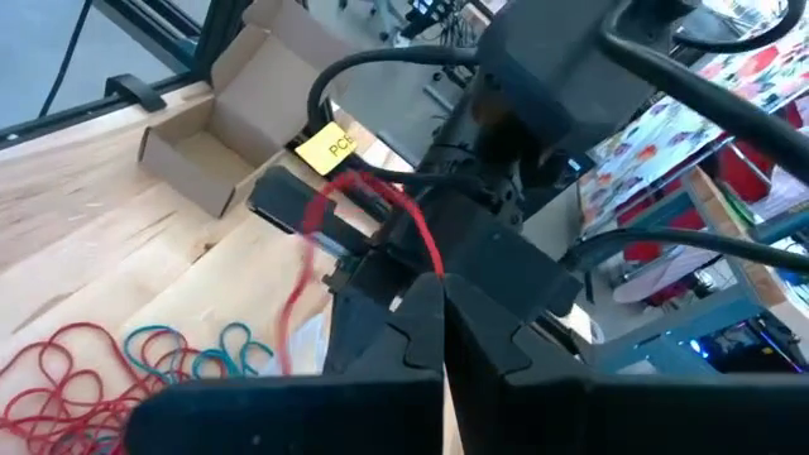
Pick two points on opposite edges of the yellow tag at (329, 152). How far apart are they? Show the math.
Physical size ~ 1.4 cm
Edges: (314, 134), (339, 163)
Apparent size = sqrt((339 - 314)**2 + (163 - 134)**2) = 38 px
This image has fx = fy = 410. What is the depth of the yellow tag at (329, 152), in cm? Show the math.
Distance = focal length * physical size / apparent size = 410 * 1.4 / 38 = 15.1 cm
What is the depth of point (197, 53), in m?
0.540
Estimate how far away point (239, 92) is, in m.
0.479
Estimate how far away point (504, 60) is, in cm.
15.0
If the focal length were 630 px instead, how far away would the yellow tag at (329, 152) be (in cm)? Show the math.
Distance = focal length * physical size / apparent size = 630 * 1.4 / 38 = 23.2 cm
